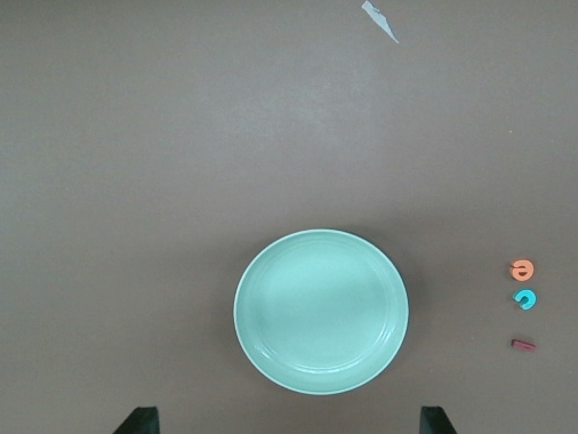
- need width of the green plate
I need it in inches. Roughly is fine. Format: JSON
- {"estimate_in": 8}
